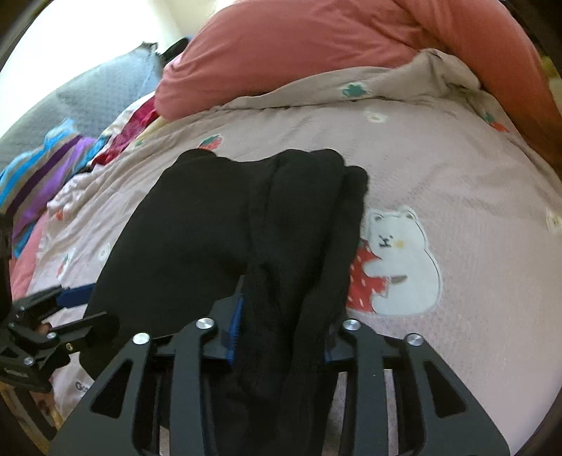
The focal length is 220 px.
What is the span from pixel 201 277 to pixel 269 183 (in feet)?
0.24

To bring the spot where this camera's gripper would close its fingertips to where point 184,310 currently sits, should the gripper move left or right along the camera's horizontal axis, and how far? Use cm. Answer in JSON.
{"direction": "left", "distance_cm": 5.3}

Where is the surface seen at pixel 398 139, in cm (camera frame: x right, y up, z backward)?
(14.1, 10.8, -21.0)

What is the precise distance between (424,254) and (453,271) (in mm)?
26

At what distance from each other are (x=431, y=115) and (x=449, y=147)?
95 mm

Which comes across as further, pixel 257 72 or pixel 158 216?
pixel 257 72

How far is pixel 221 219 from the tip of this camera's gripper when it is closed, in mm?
61

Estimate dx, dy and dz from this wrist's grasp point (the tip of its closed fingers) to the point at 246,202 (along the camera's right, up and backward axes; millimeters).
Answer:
(-23, 55, -13)

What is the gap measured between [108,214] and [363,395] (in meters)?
0.46

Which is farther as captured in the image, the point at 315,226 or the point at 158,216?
the point at 158,216

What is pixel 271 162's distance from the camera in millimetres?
155

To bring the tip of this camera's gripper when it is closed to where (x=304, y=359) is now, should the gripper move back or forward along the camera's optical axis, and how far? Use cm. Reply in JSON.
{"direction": "back", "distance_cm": 4.4}

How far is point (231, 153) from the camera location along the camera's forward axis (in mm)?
296

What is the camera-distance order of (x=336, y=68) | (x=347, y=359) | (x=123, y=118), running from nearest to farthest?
(x=347, y=359) < (x=336, y=68) < (x=123, y=118)

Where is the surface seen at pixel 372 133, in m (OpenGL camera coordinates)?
(0.115, 0.121, -0.231)

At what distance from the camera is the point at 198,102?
0.42 metres

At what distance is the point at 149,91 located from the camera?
1140 mm

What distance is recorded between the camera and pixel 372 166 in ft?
0.64

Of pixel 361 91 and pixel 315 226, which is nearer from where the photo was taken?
pixel 315 226

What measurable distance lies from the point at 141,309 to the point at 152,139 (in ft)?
1.77

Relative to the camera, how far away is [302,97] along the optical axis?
0.31 metres

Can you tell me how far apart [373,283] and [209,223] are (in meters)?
0.12

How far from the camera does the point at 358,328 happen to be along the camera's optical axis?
75 mm

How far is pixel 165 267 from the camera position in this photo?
0.398 feet

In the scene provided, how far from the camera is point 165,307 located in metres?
0.10

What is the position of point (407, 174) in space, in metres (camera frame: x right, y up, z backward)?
(0.121, 0.053, -0.174)

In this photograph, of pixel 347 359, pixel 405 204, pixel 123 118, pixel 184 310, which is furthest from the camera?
pixel 123 118
